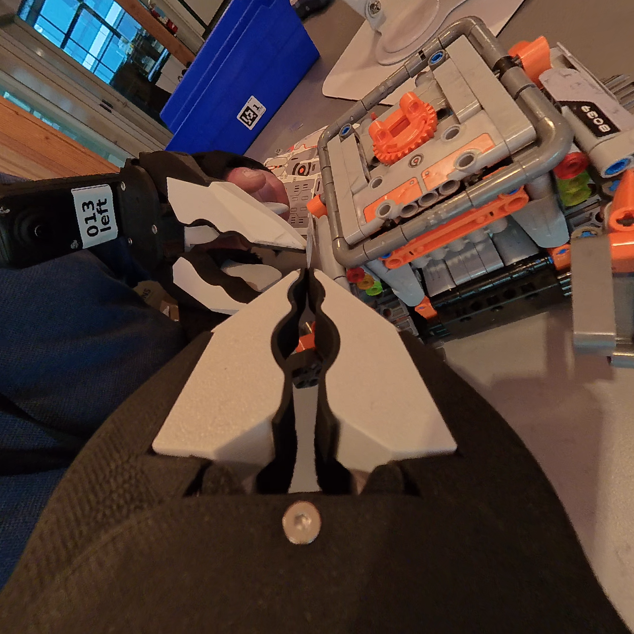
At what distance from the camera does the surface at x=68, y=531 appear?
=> 5.2cm, roughly.
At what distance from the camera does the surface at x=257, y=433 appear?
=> 6.8cm, roughly.
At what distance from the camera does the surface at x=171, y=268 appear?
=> 21.8cm, roughly.
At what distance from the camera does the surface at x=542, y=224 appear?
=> 12.8cm, roughly.
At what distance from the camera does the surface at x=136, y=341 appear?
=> 33.8cm, roughly.
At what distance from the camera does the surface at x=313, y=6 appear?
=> 51.8cm, roughly.
